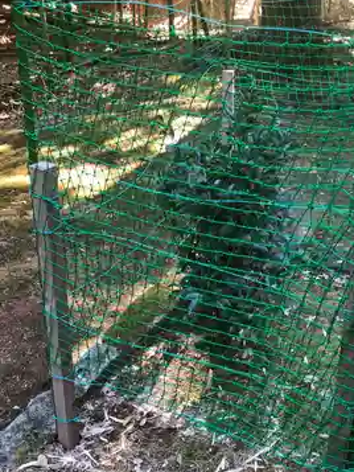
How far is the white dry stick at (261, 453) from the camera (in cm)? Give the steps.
Endpoints: (243, 464), (278, 440)
Real size ≈ 17.5 cm
Size in pixels = sqrt((278 - 243)^2 + (464 - 440)^2) = 42 px
Focal length ≈ 640 px
Depth = focal length * real size / size in pixels = 640 * 17.5 / 42 = 266.7 cm
